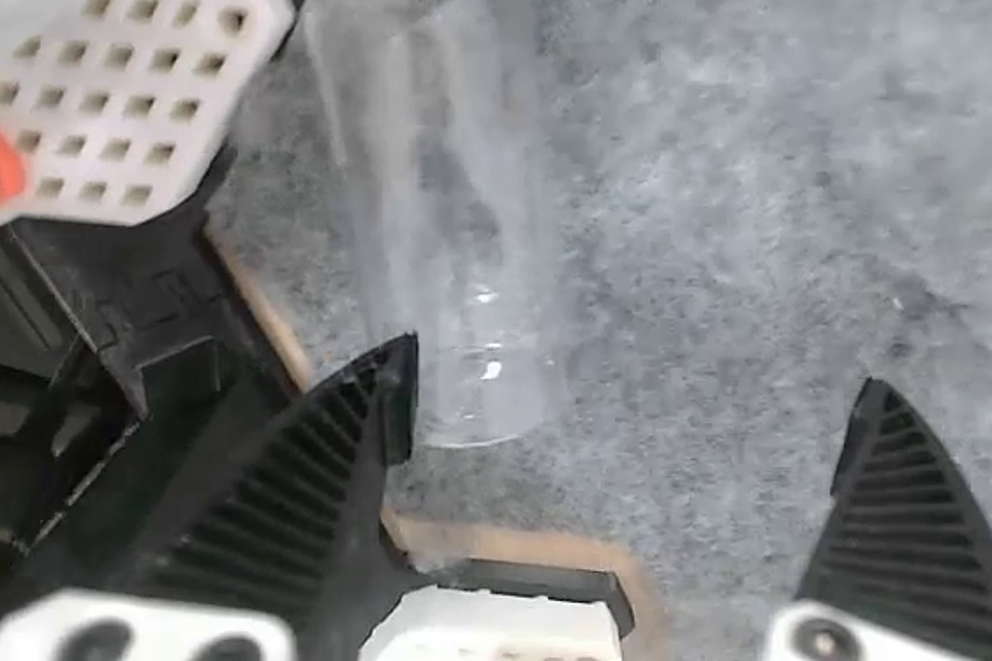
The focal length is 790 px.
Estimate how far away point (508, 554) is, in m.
0.21
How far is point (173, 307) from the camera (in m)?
0.18
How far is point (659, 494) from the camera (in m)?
0.21
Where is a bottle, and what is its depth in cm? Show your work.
Location: (418, 27)
Opposite edges: (337, 162), (536, 120)
Apparent span = sqrt((536 - 337)**2 + (162 - 120)**2) = 203 px
Actual span ~ 4.6 cm
Depth = focal length * actual span / apparent span = 790 * 4.6 / 203 = 17.9 cm
